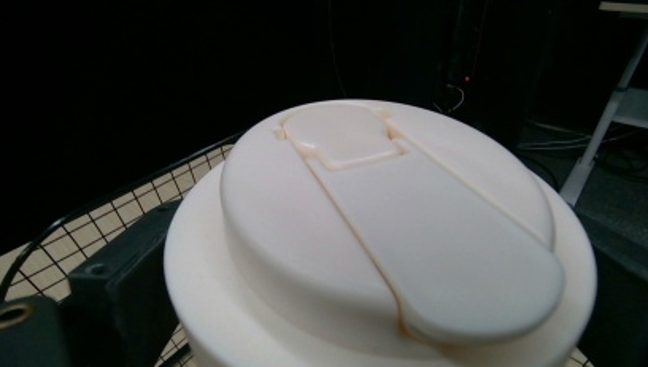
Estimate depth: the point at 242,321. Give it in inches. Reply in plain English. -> That's 2.4 inches.
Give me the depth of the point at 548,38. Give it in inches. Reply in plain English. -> Depth: 47.7 inches.
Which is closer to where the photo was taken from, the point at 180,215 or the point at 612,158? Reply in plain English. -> The point at 180,215.
